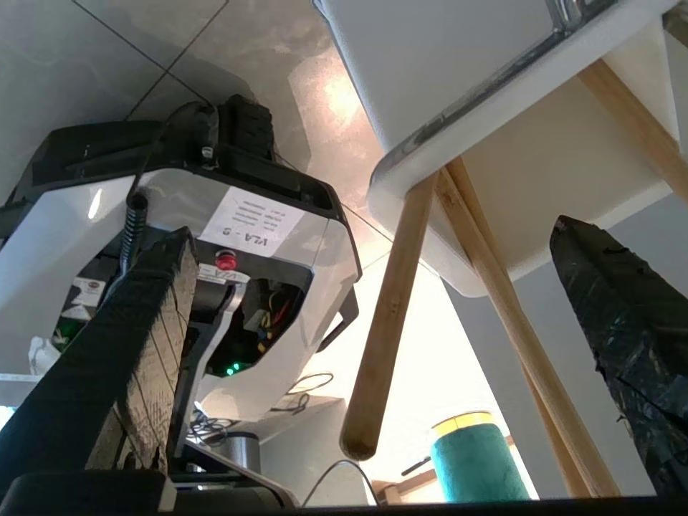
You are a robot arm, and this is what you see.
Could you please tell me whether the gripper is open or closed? The gripper is open, with its two dark jaws spread wide apart.
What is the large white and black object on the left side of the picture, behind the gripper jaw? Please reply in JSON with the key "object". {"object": "robot"}
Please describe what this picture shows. Seen at a tilted angle between two dark gripper jaws, a white and black robot with a paper label stands on a tiled floor beside a white piece of furniture with wooden legs.
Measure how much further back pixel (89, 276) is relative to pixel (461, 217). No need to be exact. about 47cm
